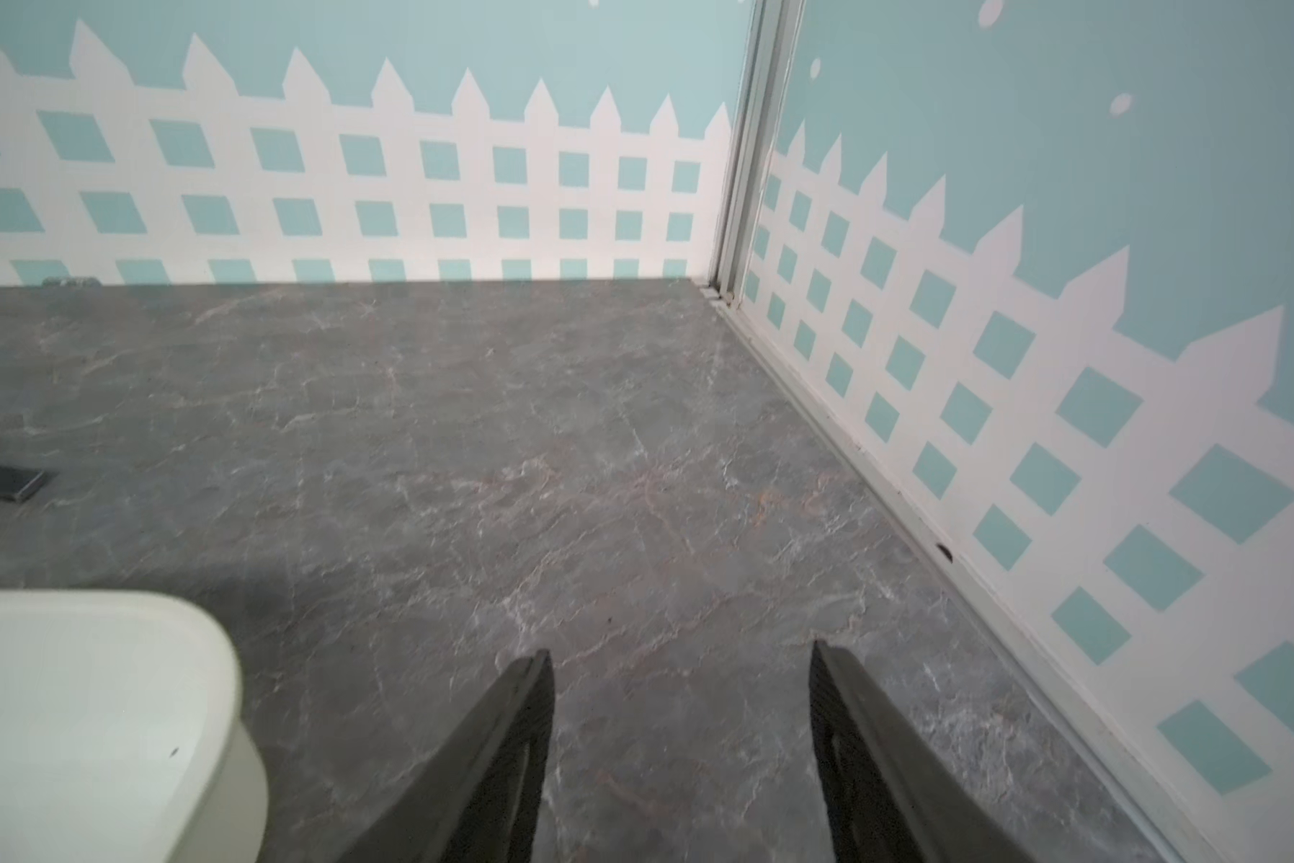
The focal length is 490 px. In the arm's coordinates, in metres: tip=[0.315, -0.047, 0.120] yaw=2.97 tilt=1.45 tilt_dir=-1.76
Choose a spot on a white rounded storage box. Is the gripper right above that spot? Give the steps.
White rounded storage box: at (132, 771)
Spot straight below the gripper: below the picture
Offset right in the picture ≈ -0.164 m
Offset up in the picture ≈ 0.017 m
Picture right, in the arm's axes = (cos(yaw), sin(yaw)) = (cos(2.97), sin(2.97)) = (-0.985, 0.171)
Picture up, in the arm's axes = (-sin(yaw), cos(yaw)) = (-0.171, -0.985)
Move = offset right × picture right + offset up × picture up = -0.164 × (-0.985, 0.171) + 0.017 × (-0.171, -0.985) = (0.159, -0.045) m
New position = tip + move = (0.315, -0.047) + (0.159, -0.045) = (0.474, -0.092) m
Distance to move = √(0.159² + (-0.045)²) = 0.165 m
Lined up (within 0.02 m)? 0.165 ≥ 0.02, so no
